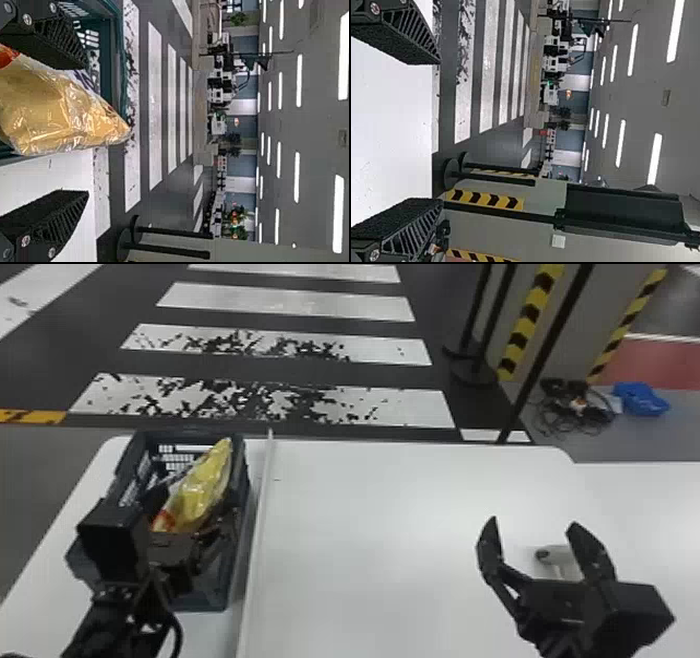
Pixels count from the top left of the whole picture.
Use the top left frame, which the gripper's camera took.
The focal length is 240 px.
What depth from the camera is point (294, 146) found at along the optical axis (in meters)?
6.283

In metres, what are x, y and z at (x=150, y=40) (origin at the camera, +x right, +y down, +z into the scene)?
(-0.324, -1.188, 3.102)

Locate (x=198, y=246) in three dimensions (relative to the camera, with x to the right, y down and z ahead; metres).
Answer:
(0.293, 1.381, 2.831)

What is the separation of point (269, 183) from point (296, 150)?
160.51 inches

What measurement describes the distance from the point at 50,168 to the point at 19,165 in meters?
0.071

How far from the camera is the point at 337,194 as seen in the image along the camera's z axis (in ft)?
11.846

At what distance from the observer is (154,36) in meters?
3.257

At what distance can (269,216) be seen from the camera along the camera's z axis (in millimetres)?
9276

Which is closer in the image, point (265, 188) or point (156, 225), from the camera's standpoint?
point (156, 225)

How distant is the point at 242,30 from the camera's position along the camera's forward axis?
13216 millimetres

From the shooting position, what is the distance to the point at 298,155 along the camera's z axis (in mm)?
5857

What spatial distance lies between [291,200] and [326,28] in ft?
13.989

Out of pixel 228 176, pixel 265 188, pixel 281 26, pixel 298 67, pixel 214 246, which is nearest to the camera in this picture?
pixel 214 246

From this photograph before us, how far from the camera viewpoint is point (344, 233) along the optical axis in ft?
11.226

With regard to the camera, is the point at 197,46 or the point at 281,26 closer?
the point at 197,46

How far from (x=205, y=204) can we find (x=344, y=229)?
21.282 feet

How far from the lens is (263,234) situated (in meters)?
10.239
